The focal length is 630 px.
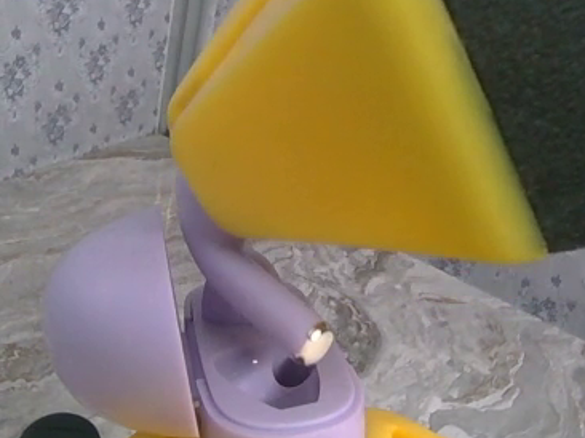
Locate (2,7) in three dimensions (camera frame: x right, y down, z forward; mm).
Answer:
(-281, -205, 596)

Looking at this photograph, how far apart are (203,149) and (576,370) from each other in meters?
0.60

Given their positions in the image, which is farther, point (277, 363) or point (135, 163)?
point (135, 163)

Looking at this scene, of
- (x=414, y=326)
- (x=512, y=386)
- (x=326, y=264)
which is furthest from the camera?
(x=326, y=264)

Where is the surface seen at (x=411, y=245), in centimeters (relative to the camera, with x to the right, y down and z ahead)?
(1.2, 0.3, 6.4)

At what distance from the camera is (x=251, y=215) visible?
0.238 feet

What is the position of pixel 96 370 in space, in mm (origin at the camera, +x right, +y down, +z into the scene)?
(-22, 17, 70)

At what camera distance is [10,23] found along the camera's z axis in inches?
24.02

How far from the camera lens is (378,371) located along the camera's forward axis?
1.712ft

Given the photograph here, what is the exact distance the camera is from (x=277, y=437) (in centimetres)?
7.0

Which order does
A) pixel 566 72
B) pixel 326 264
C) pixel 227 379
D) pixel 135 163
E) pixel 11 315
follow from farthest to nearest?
pixel 135 163, pixel 326 264, pixel 11 315, pixel 227 379, pixel 566 72

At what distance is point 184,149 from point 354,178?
0.02 metres

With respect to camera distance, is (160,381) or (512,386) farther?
(512,386)

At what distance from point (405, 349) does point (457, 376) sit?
49mm

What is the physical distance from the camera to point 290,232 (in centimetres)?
7.1

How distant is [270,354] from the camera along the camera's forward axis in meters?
0.08

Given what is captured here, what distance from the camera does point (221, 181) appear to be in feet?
0.23

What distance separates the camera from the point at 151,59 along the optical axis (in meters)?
0.81

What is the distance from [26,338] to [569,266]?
0.55 m

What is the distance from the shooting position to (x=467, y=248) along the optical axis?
0.200ft

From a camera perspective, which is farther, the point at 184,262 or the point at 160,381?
the point at 184,262

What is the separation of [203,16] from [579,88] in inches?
32.09
